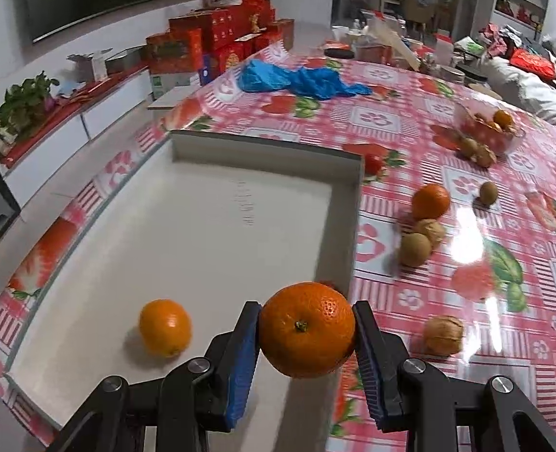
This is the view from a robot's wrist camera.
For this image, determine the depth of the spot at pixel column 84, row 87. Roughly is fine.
The range from the camera to the spot at pixel column 84, row 87 is 133 cm.

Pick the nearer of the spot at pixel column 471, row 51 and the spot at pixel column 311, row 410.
Of the spot at pixel column 471, row 51 and the spot at pixel column 311, row 410, the shallower in depth is the spot at pixel column 311, row 410.

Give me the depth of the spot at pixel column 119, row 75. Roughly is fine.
Relative to the camera, the spot at pixel column 119, row 75 sits at a depth of 145 cm.

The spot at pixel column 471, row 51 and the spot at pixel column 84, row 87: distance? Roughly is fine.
The distance separating the spot at pixel column 471, row 51 and the spot at pixel column 84, row 87 is roughly 272 cm.

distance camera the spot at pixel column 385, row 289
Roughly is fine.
Seen from the camera, the spot at pixel column 385, row 289 lies at a depth of 21 cm.

